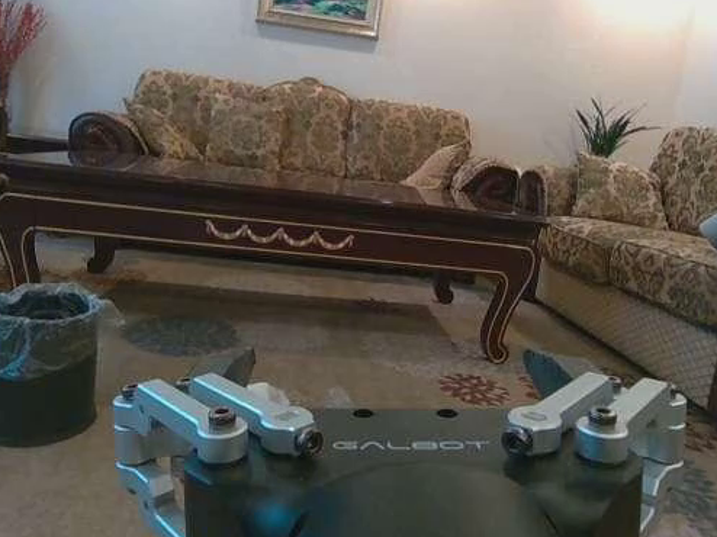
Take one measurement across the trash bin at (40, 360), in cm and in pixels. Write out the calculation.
Real size ≈ 34.3 cm
Opposite edges: (38, 284), (43, 442)
Size in the image = √((43 - 38)² + (442 - 284)²) = 158 px
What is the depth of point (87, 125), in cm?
273.3
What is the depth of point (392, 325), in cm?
217.6
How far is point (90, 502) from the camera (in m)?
0.99
